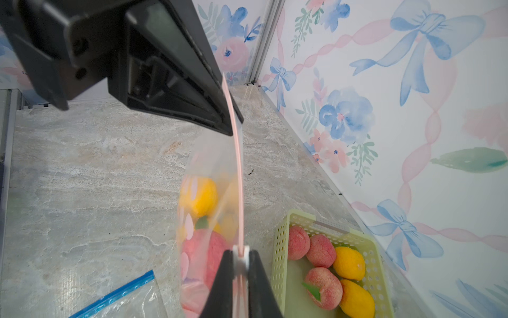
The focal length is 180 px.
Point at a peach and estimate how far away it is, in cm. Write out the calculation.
Location: (299, 243)
Edge pixels: (288, 242), (310, 243)
Size in pixels = sqrt((310 - 288)^2 + (243 - 242)^2) = 22 px
True size: about 4.8 cm
Distance = focal length * true size / size in pixels = 180 * 4.8 / 22 = 39.3 cm
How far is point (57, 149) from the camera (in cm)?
39.7
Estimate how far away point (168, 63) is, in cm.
9.5
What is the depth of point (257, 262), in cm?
8.2
